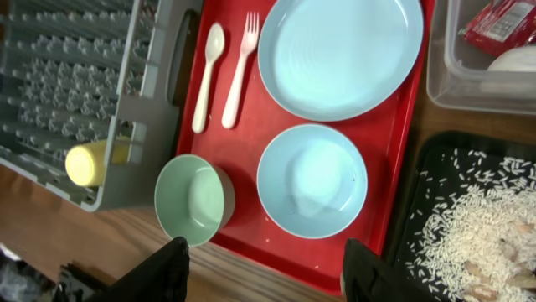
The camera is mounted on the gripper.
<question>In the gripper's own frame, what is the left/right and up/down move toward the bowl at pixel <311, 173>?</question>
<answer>Right 5.5 cm / down 9.2 cm.</answer>
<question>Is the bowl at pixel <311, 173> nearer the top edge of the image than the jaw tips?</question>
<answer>Yes.</answer>
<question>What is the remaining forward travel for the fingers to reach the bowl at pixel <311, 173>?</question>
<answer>21.8 cm.</answer>
